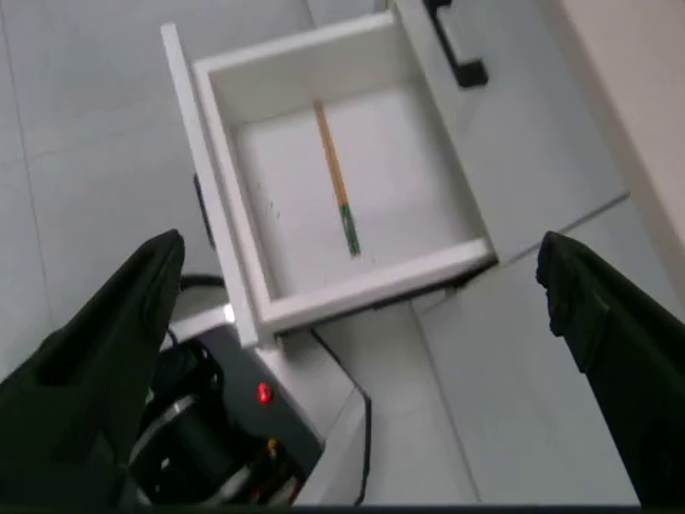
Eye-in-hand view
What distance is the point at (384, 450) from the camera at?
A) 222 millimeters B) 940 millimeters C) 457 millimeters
B) 940 millimeters
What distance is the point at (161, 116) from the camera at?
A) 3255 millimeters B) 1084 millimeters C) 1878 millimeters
B) 1084 millimeters
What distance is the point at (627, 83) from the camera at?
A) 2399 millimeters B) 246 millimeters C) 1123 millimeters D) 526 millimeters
B) 246 millimeters
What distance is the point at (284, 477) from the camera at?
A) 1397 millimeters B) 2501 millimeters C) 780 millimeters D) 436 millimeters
C) 780 millimeters
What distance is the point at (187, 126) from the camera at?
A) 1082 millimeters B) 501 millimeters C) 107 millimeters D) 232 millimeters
B) 501 millimeters
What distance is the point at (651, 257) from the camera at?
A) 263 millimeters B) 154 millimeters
A) 263 millimeters
